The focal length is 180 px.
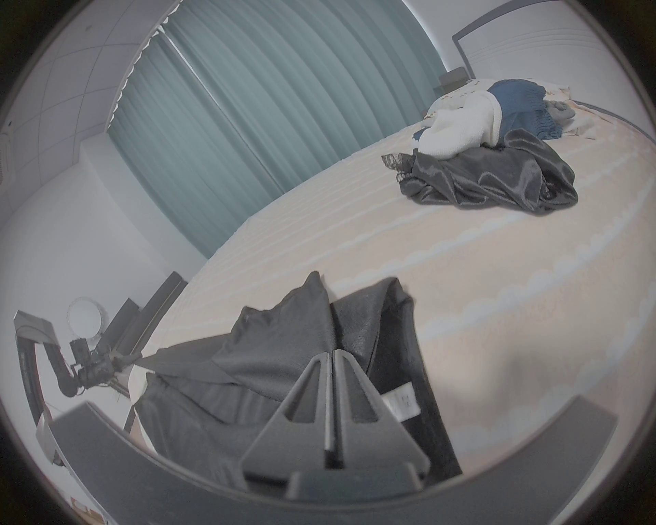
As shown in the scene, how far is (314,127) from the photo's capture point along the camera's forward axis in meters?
1.19

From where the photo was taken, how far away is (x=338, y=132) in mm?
1195

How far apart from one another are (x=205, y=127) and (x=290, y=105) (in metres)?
0.86

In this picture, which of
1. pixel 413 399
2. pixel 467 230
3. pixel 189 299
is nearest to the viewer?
pixel 413 399

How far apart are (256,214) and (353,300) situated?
1.40 meters

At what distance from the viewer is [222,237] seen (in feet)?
6.73

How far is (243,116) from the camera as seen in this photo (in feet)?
3.73

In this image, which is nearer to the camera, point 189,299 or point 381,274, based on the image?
point 381,274

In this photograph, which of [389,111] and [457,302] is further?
[389,111]

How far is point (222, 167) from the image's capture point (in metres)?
1.46

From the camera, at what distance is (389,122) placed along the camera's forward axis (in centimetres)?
111.0

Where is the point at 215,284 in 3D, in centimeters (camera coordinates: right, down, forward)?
(-36.3, 7.3, 51.4)

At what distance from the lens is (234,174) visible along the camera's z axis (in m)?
1.49

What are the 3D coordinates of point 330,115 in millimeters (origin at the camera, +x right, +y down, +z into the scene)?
(23, -1128, 1114)

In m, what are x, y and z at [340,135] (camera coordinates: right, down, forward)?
(0.099, -1.000, 1.212)

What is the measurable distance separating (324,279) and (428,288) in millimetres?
126

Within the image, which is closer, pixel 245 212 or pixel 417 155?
pixel 417 155

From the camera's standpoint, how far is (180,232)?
1975mm

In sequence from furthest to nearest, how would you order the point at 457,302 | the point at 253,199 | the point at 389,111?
the point at 253,199 > the point at 389,111 > the point at 457,302

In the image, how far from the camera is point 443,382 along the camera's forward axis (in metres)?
0.08

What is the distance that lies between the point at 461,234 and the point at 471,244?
0.02 m

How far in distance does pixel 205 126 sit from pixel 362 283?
199.0 cm

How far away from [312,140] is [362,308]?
152.2cm
